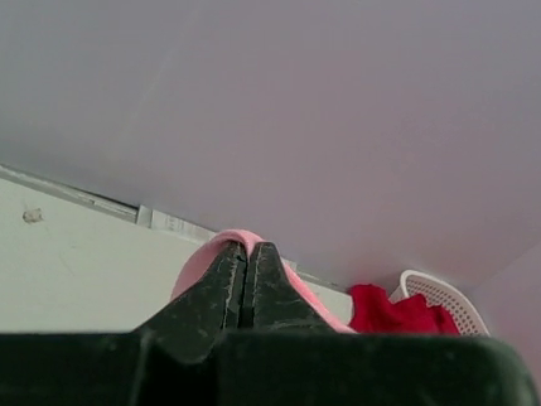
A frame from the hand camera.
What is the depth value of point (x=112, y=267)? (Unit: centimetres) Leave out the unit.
69.6

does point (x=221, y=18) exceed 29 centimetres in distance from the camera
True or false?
true

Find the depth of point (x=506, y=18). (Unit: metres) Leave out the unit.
0.669

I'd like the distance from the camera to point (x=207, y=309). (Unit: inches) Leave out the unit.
3.6

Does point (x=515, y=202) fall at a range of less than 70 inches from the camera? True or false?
true

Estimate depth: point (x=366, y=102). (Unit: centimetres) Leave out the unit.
74.0

